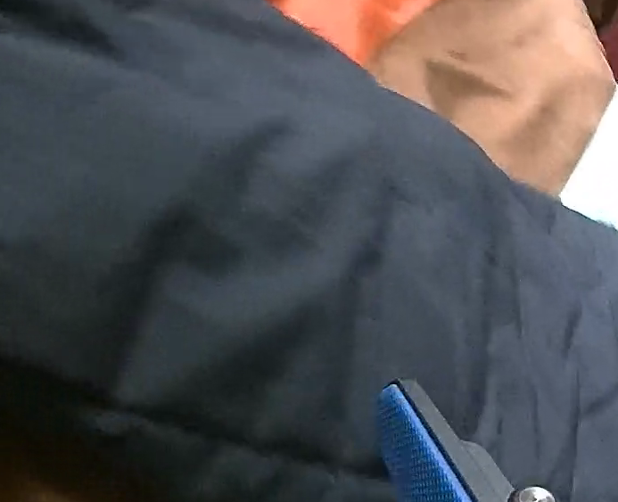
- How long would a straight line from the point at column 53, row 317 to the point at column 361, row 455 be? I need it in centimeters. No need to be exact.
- 8 cm.
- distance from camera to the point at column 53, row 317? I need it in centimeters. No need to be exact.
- 8 cm.
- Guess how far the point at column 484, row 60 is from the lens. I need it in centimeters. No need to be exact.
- 34 cm.
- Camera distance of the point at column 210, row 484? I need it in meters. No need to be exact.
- 0.10 m.
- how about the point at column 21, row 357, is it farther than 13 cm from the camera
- No.
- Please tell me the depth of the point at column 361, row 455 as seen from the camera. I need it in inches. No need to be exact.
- 5 in.
